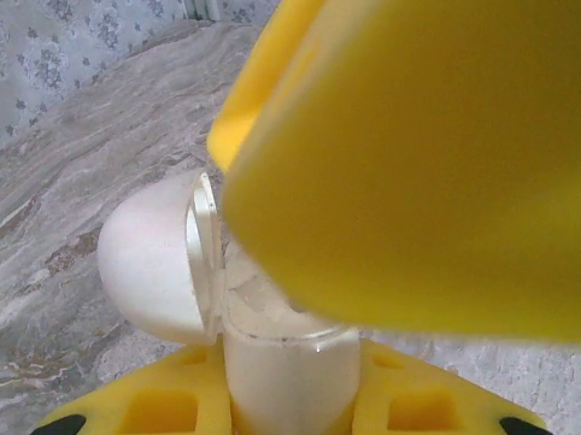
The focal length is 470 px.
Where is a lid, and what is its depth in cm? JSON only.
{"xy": [159, 252], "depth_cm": 6.1}
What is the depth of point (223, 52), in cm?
65.3
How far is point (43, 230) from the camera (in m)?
0.41
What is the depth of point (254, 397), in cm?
6.4
